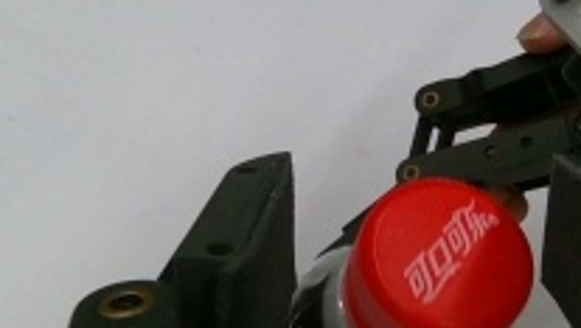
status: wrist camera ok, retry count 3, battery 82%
Say which is more distant from the camera: the surface at (428, 161) or the surface at (15, 186).
The surface at (15, 186).
Of the two, the surface at (21, 292) and the round red screw cap seen at (439, 276), which one is farther back?
The surface at (21, 292).
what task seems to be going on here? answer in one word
grasping
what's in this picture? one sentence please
a dark robot gripper is around a bottle with a red cap that has white writing on it, against a plain pale background, with someone's fingers showing at the right.
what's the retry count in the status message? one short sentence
the retry count is 3.
